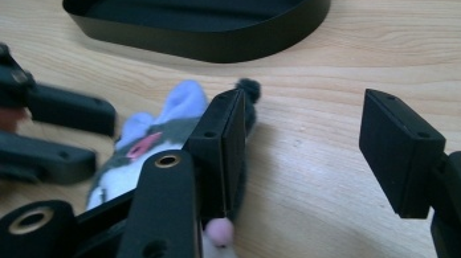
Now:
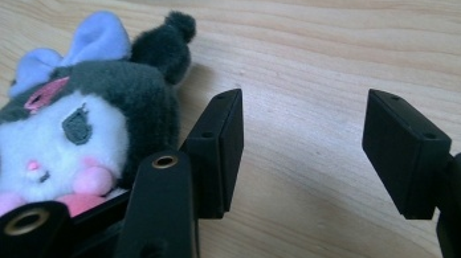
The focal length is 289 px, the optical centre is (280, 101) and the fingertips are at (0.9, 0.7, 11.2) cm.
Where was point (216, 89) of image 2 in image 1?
[278, 145]
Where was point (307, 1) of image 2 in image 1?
[360, 63]
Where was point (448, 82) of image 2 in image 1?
out of view
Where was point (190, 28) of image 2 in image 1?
[256, 91]
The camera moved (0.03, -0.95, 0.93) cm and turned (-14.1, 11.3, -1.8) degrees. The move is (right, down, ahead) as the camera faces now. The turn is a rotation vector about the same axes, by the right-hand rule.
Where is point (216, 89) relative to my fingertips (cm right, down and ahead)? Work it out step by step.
In image 1: (278, 145)
Lens distortion: small
With the camera's turn undone = (278, 145) rotated by (14.1, -11.3, 1.8) degrees = (220, 72)
Disparity in y = 72 - 89 = -17 px
Pixels from centre = 72 - 101 = -29 px
Depth = (focal length · move down - pixels from centre · move ahead) / disparity = (289 · (-0.95) - (-29) · 0.93) / (-17) = (-274.55 - (-26.97)) / (-17) = -247.58 / (-17) = 14.6 cm
Right of the camera = (x - centre x) · depth / focal length = (216 - 280) · 14.6 / 289 = -3.2 cm
Down from the camera = (y - centre y) · depth / focal length = (89 - 101) · 14.6 / 289 = -0.6 cm
From the fingertips = (right, down, depth) - fingertips = (-3.2, -0.6, 14.6) - (0.9, 0.7, 11.2) = (-4.1, -1.3, 3.4) cm
Would the fingertips close on that exact spot? no
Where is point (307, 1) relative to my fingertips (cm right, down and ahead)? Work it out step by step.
In image 1: (360, 63)
Lens distortion: small
With the camera's turn undone = (360, 63) rotated by (14.1, -11.3, 1.8) degrees = (306, -9)
Disparity in y = -9 - 1 = -10 px
Pixels from centre = -9 - 101 = -110 px
Depth = (focal length · move down - pixels from centre · move ahead) / disparity = (289 · (-0.95) - (-110) · 0.93) / (-10) = (-274.55 - (-102.3)) / (-10) = -172.25 / (-10) = 17.2 cm
Right of the camera = (x - centre x) · depth / focal length = (307 - 280) · 17.2 / 289 = 1.6 cm
Down from the camera = (y - centre y) · depth / focal length = (1 - 101) · 17.2 / 289 = -6.0 cm
From the fingertips = (right, down, depth) - fingertips = (1.6, -6.0, 17.2) - (0.9, 0.7, 11.2) = (0.7, -6.7, 6.0) cm
Would the fingertips close on that exact spot? no
